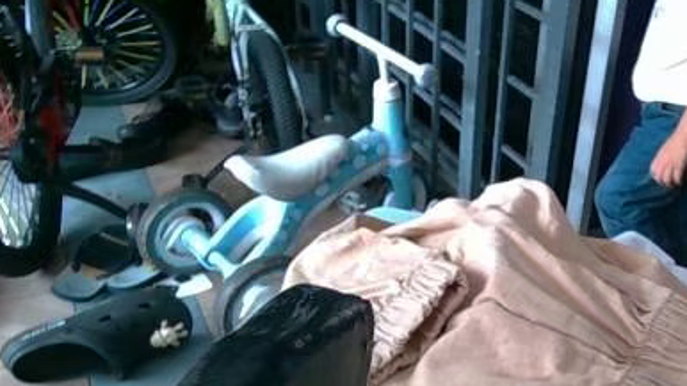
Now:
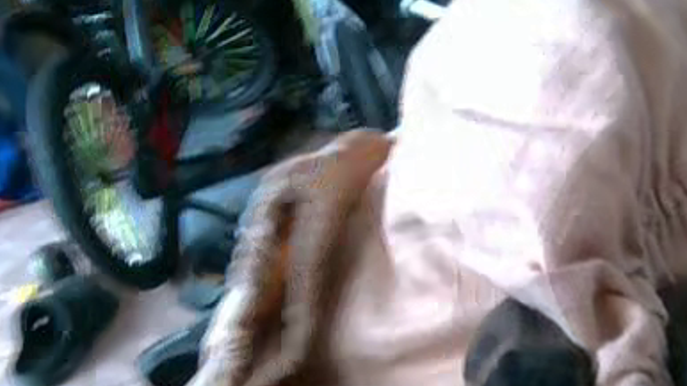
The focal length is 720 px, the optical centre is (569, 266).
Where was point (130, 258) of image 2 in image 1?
[3, 242]
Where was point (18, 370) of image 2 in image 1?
out of view
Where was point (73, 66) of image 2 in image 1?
out of view
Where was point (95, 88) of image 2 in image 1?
out of view
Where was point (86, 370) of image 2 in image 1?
out of view
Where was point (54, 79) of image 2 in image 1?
out of view
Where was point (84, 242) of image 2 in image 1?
out of view
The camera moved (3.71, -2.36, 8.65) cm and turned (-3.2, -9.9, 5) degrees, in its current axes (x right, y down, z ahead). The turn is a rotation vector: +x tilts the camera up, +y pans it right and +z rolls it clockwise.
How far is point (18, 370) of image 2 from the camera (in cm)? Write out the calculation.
In image 1: out of view, so can't triangulate
Depth ≈ 119.3 cm
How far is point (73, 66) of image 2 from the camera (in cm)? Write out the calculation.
In image 1: out of view, so can't triangulate
Depth ≈ 124.1 cm
